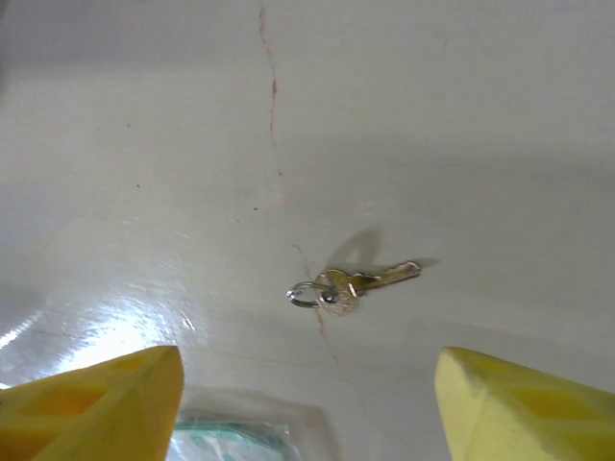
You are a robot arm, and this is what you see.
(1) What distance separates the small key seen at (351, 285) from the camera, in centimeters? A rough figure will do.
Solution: 12 centimeters
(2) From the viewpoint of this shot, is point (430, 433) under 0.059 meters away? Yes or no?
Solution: No
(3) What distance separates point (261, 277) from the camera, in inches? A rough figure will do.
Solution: 5 inches
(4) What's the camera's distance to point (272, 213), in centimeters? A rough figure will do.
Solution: 12 centimeters
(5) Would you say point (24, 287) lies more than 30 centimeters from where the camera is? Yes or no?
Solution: No
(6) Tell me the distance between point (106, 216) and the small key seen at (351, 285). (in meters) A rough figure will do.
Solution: 0.09 meters
